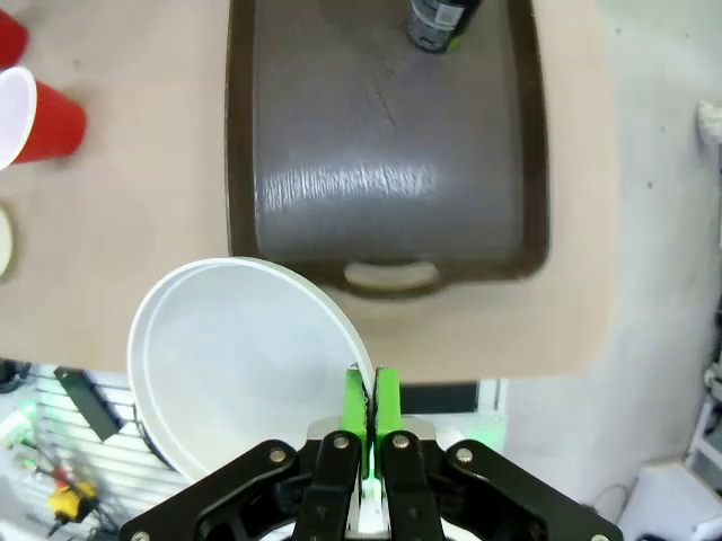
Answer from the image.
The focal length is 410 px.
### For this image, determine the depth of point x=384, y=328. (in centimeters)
approx. 38.7 centimeters

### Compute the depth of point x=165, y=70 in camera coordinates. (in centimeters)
approx. 34.2 centimeters

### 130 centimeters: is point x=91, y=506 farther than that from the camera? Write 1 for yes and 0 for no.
0

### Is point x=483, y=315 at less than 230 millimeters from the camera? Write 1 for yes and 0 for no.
0

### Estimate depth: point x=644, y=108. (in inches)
approx. 46.3 inches

